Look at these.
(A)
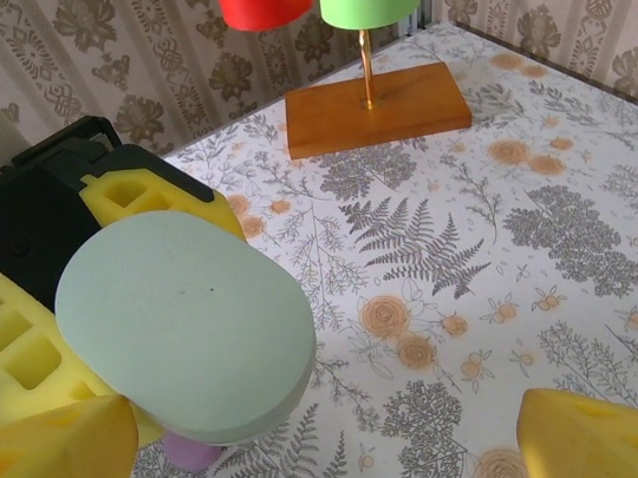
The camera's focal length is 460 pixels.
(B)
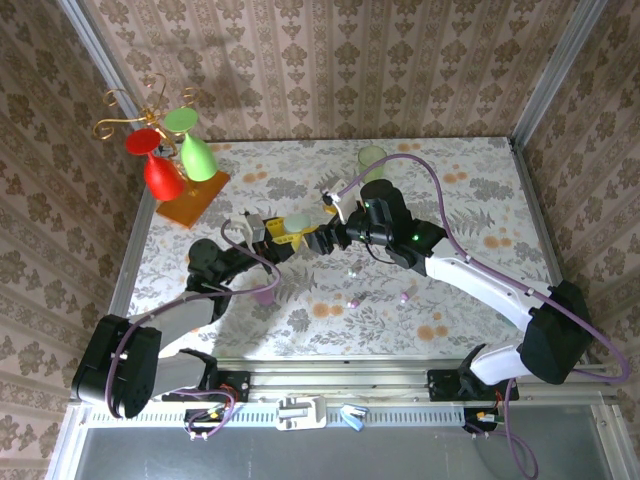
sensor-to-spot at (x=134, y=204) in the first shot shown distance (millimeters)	135
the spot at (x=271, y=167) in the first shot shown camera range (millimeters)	544
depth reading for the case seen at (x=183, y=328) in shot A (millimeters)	92
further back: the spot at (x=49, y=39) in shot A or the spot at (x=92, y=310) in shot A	spot at (x=49, y=39) in shot A
